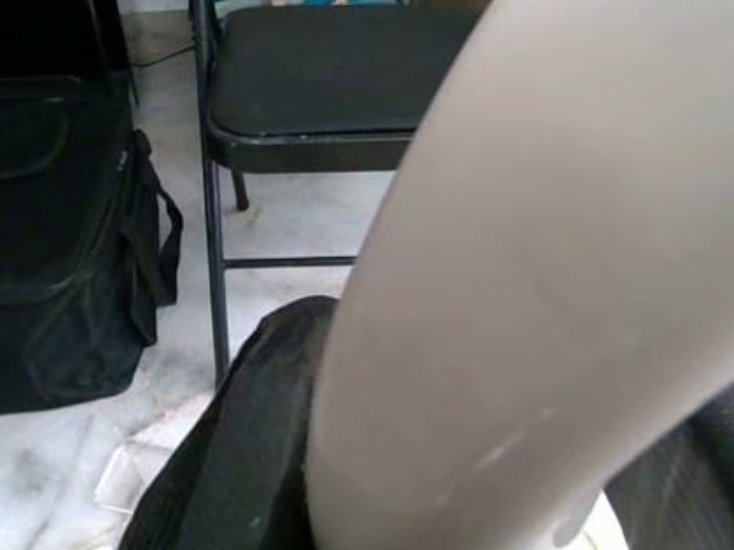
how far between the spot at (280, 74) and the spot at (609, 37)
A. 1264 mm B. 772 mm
B
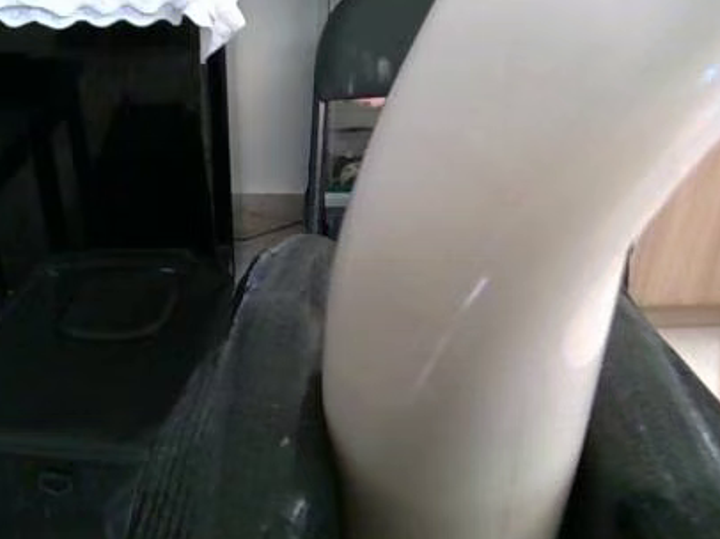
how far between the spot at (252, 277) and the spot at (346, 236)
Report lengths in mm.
19 mm
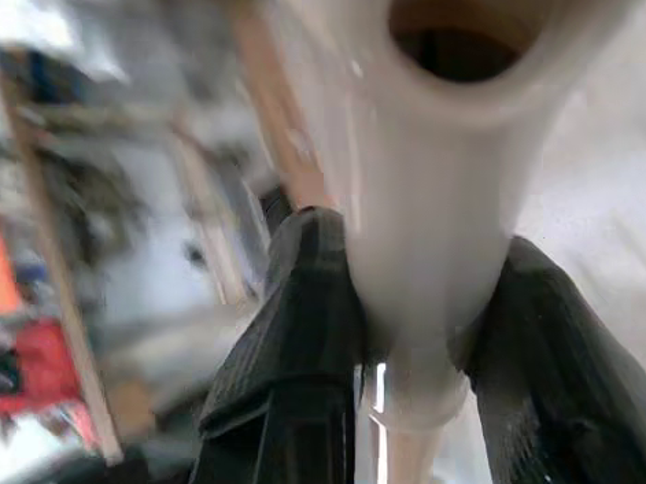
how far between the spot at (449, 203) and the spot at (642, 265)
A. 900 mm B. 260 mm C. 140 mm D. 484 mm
A
